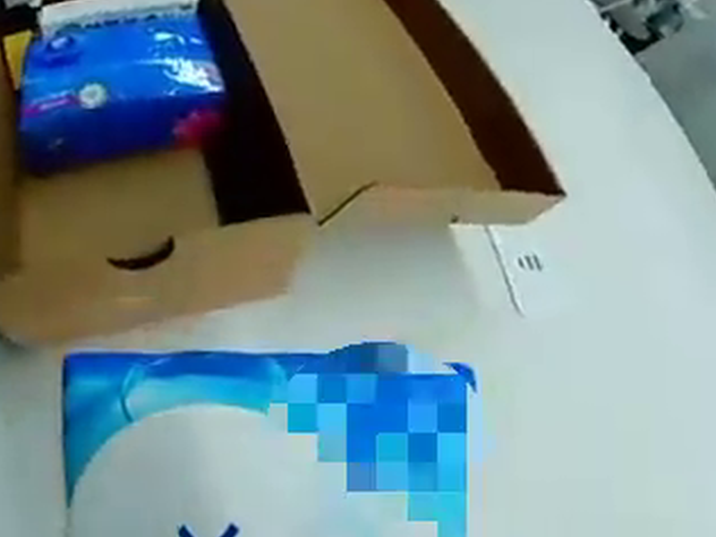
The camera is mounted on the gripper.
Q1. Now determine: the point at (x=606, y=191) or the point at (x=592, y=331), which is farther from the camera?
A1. The point at (x=606, y=191).

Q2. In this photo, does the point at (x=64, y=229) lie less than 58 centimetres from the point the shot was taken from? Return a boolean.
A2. True

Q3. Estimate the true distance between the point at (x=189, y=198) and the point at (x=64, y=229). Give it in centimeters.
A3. Approximately 8.3 centimetres.

